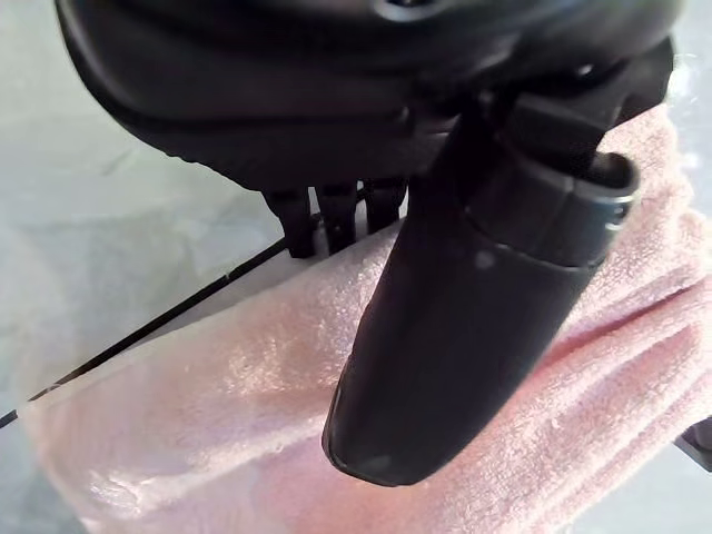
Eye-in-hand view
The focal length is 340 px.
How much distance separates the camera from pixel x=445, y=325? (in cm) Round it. 6
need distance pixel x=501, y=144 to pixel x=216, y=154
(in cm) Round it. 5
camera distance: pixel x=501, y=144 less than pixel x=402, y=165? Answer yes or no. yes
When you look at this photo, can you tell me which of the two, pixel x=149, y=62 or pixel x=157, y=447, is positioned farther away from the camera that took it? pixel x=157, y=447
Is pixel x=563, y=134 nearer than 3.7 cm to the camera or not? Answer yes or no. no
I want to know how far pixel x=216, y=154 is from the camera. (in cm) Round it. 7
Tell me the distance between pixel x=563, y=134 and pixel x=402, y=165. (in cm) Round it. 3
